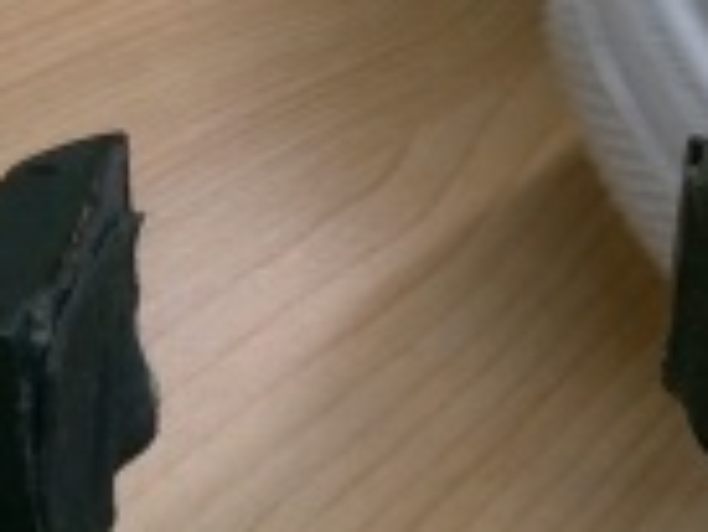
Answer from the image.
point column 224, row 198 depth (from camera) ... 196mm
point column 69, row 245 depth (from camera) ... 82mm
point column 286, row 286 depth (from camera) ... 191mm
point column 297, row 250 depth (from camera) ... 196mm
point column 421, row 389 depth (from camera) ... 190mm
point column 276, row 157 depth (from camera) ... 203mm
